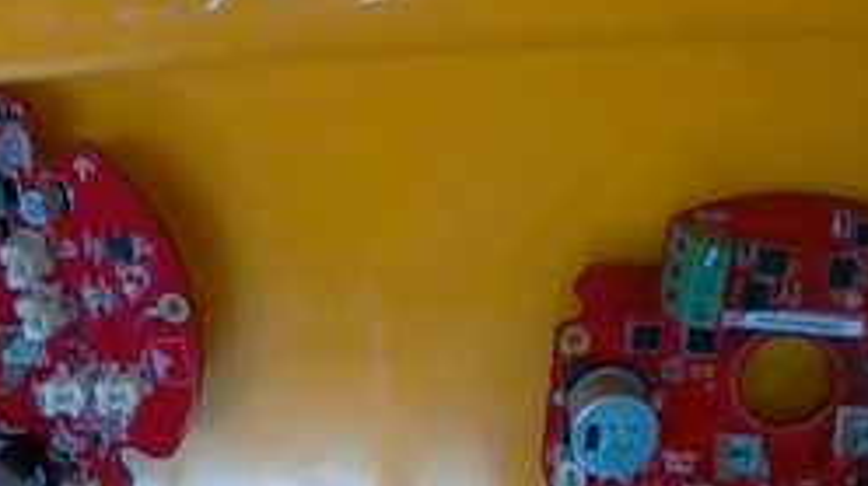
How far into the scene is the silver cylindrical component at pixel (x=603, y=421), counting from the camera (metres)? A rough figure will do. Roughly 0.25 meters
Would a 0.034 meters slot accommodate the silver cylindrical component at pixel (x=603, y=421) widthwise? Yes
